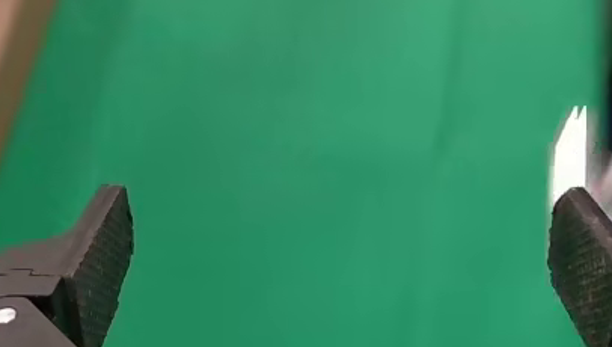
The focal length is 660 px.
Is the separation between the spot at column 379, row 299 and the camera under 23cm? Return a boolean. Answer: False
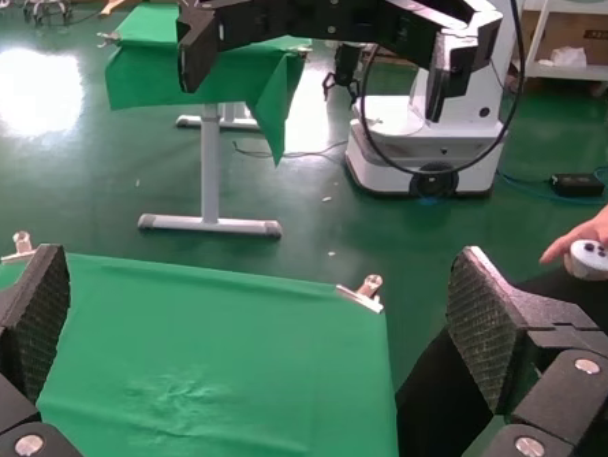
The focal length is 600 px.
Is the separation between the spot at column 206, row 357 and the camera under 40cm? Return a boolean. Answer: False
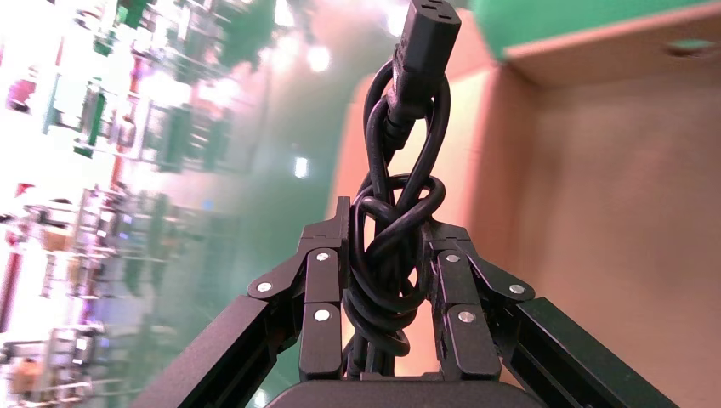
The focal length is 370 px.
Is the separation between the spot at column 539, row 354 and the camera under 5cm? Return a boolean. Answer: False
